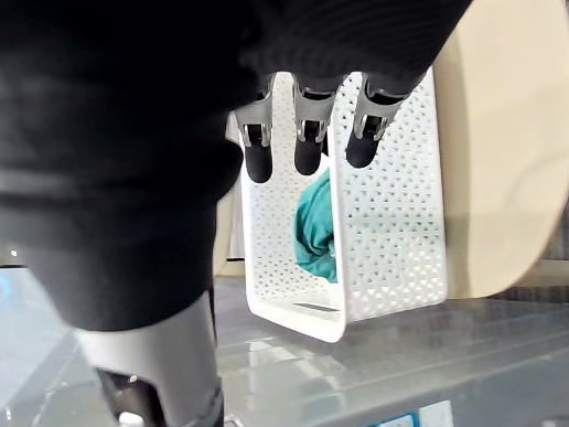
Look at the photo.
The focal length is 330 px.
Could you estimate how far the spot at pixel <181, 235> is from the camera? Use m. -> approx. 0.06 metres
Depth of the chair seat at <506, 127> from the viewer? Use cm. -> approx. 28 centimetres
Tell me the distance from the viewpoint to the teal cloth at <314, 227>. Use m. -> approx. 0.40 metres
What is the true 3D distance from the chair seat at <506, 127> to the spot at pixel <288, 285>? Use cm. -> approx. 33 centimetres
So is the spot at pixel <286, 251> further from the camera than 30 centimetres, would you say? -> yes
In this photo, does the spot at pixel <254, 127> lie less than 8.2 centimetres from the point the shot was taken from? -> no
